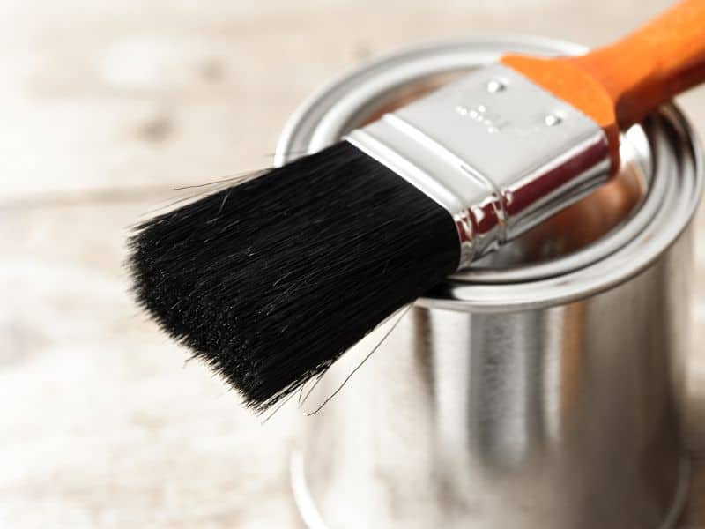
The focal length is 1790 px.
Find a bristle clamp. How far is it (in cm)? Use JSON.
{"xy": [491, 154], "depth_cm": 40.3}
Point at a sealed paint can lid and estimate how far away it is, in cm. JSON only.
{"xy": [562, 238], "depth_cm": 45.4}
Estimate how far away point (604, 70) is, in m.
0.425
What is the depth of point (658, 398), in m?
0.434
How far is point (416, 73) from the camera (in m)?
0.464
